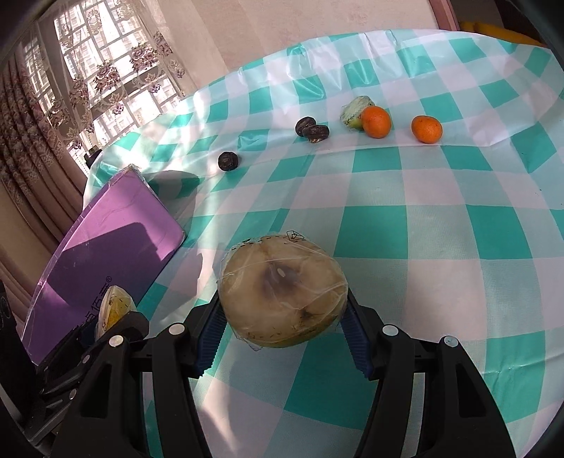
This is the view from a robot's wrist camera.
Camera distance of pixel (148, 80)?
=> 77.7 cm
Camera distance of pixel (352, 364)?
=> 10.2 cm
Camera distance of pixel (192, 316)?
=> 8.5 cm
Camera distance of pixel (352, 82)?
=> 30.3 cm
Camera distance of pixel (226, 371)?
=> 12.5 cm
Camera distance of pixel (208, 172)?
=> 39.1 cm
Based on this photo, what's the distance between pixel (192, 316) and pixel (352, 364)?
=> 8.9 cm
